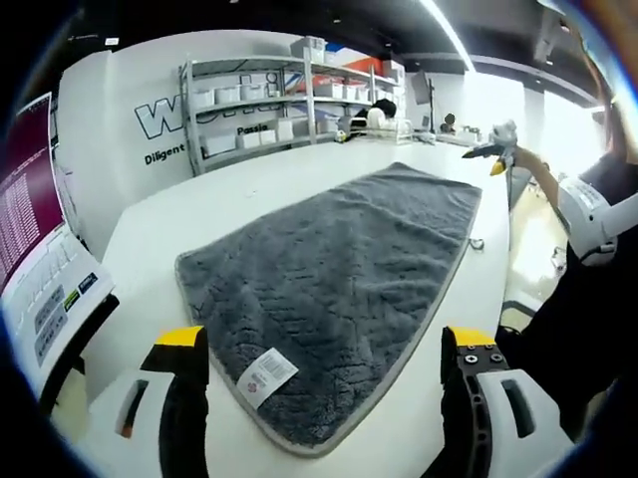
Question: How long would a straight line from pixel 391,263 to pixel 375,181 be? I need it in inches. Reply in plain English.
Answer: From pixel 391,263 to pixel 375,181 it is 13 inches.

Question: Estimate how far from the lens pixel 399,149 is. I need it in inches. Reply in plain English.
Answer: The range from the camera to pixel 399,149 is 42 inches.

Question: Taking 14 inches as the threshold, is pixel 372,343 beyond it from the camera? Write 1 for yes and 0 for no.
Answer: 0

Question: Which is further off, pixel 276,88 or pixel 375,181? Reply in plain English.
Answer: In terms of distance to the camera, between pixel 276,88 and pixel 375,181 the larger belongs to pixel 276,88.

Question: Which has the lower depth value, pixel 297,89 or pixel 294,97? Reply in plain English.
Answer: Comparing pixel 297,89 and pixel 294,97, the smaller distance from the camera belongs to pixel 294,97.

Question: What's the distance to pixel 391,263 from the camera position? I need it in inches. Reply in plain English.
Answer: The z-distance from the camera to pixel 391,263 is 10 inches.

